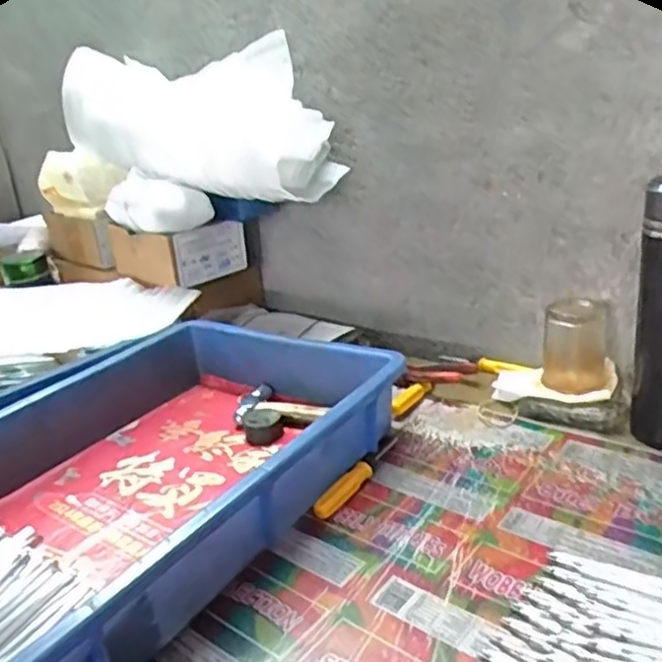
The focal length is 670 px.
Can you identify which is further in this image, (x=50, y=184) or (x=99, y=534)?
(x=50, y=184)

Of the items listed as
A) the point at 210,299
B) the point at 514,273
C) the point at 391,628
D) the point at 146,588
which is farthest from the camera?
the point at 210,299

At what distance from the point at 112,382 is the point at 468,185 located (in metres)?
0.42

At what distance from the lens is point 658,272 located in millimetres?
541

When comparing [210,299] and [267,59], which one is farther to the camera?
[210,299]

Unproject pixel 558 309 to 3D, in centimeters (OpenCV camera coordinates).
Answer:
(22.1, -2.1, 65.2)

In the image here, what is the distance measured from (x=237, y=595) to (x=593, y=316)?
40.4 centimetres

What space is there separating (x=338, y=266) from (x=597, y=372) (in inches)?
13.90

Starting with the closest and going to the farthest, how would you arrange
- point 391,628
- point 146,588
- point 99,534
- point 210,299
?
point 146,588, point 391,628, point 99,534, point 210,299

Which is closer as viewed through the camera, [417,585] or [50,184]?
[417,585]

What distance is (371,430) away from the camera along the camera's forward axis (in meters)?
0.60

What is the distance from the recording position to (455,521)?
521 mm

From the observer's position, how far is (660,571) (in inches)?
17.71

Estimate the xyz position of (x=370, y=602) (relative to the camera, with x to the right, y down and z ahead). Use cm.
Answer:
(2.7, 18.1, 44.9)

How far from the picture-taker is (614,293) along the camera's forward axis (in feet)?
2.11

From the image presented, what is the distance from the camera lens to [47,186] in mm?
909

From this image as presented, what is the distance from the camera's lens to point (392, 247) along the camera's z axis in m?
0.80

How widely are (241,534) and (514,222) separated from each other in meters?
0.41

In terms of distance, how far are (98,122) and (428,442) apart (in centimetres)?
58.2

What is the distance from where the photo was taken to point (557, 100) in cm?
62.0

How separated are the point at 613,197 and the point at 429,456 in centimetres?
29.0

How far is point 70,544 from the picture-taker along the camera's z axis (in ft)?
1.74

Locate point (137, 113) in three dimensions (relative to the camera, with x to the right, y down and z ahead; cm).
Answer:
(-23.9, -26.8, 82.9)
